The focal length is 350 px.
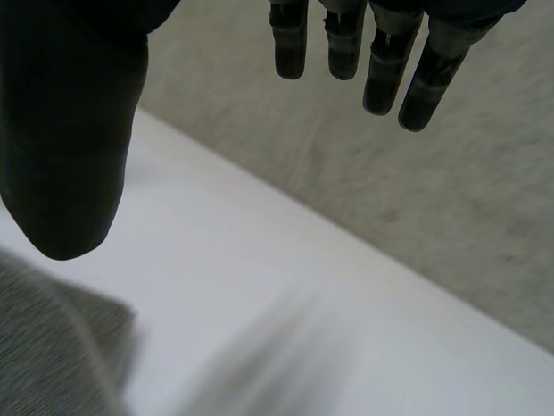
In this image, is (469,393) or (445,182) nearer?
(469,393)

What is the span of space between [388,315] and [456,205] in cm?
24.4

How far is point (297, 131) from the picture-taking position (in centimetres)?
72.1

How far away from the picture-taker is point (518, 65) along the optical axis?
53.0cm

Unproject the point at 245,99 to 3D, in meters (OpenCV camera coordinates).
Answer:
(-0.068, -0.236, 0.763)

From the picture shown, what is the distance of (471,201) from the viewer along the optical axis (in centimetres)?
59.6

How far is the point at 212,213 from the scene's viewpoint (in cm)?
55.8

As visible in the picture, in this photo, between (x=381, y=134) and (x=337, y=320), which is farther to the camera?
(x=381, y=134)

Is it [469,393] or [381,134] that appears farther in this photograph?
[381,134]

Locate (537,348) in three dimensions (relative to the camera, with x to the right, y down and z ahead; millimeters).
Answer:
(431, 233, 580)

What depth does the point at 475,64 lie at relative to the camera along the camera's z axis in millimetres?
555

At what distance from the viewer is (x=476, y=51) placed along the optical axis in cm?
55.1

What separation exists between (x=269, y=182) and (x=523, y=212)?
46.7cm

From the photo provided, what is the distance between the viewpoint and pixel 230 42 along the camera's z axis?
2.475 ft

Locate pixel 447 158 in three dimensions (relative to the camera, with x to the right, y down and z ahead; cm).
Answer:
(29.2, -8.5, 60.0)

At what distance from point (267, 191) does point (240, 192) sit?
78 millimetres

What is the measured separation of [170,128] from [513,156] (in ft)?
2.339

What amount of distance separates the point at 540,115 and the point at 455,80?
0.134 metres

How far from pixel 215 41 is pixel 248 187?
0.343m

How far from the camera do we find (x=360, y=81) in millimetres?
643

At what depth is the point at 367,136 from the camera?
657mm
